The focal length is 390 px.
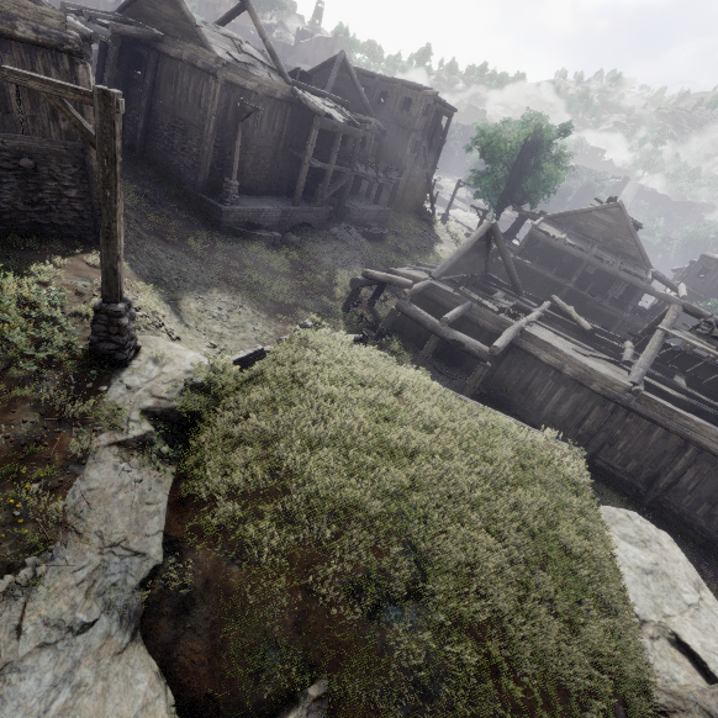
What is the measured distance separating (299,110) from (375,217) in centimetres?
954

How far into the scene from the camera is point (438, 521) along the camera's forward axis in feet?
21.8

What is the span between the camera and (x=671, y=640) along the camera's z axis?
9.80 meters

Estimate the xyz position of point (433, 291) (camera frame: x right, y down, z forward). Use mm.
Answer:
(3496, -3184, 18566)

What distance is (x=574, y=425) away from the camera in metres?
16.4

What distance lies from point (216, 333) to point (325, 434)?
820 cm

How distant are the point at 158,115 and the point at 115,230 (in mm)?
18233

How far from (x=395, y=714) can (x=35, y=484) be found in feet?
18.4

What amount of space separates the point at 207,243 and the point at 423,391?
1362cm

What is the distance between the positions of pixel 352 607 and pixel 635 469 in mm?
14647

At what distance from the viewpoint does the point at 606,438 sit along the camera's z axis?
622 inches

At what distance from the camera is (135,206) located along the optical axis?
54.1 feet

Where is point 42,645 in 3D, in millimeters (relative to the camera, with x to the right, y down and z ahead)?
(-3441, 3110, 4296)

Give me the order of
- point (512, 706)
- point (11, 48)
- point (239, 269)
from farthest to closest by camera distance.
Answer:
1. point (239, 269)
2. point (11, 48)
3. point (512, 706)

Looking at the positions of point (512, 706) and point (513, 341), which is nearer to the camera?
point (512, 706)

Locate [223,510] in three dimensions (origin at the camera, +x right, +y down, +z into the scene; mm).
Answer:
(-2046, 2276, 5992)

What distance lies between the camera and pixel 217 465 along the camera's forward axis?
262 inches

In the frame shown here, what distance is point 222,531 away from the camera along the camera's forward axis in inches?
229

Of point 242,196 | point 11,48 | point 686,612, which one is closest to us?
point 11,48

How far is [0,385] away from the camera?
6.41m

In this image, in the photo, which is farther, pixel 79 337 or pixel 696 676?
pixel 696 676

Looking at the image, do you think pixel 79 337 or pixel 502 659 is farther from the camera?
pixel 79 337

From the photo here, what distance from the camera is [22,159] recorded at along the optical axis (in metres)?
9.77
